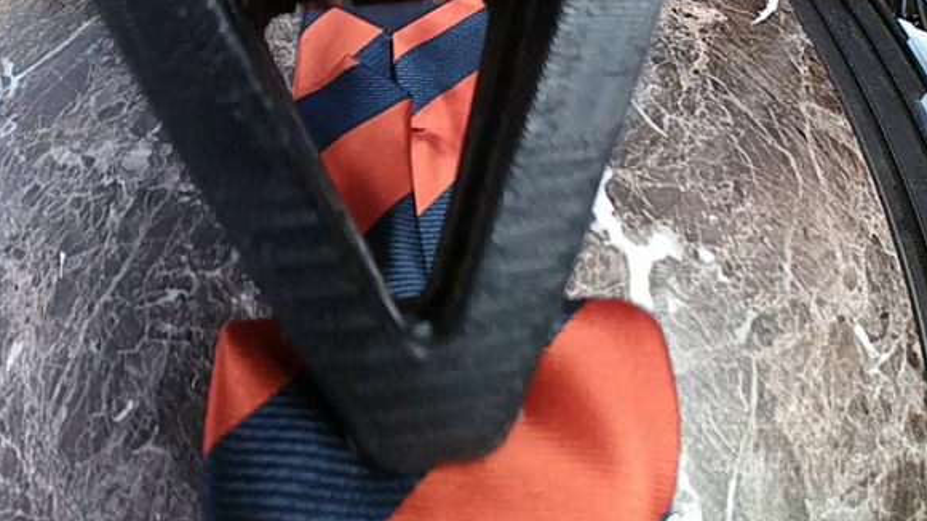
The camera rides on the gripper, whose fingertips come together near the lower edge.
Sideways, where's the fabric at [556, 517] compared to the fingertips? Roughly 13 mm to the right for the fabric at [556, 517].
